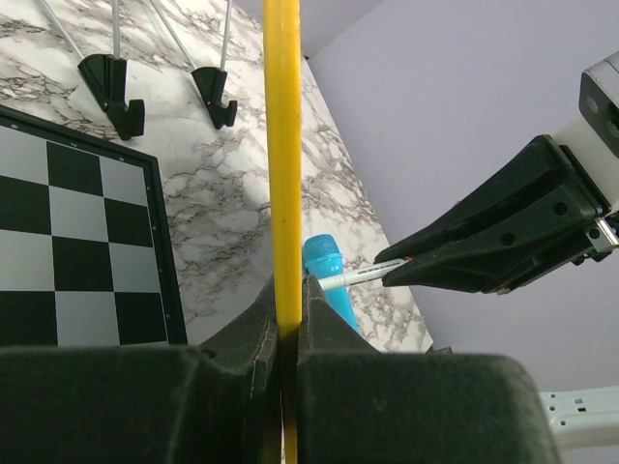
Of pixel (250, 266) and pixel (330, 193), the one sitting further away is pixel (330, 193).
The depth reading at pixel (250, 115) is 54.2 cm.
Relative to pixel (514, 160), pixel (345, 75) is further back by 64.8 cm.
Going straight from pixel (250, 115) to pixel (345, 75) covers 42.6 cm.
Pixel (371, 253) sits 70.1 cm from the camera.
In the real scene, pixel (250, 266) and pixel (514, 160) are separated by 26.9 cm, point to point.
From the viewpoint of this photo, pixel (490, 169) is 74.0 cm away.
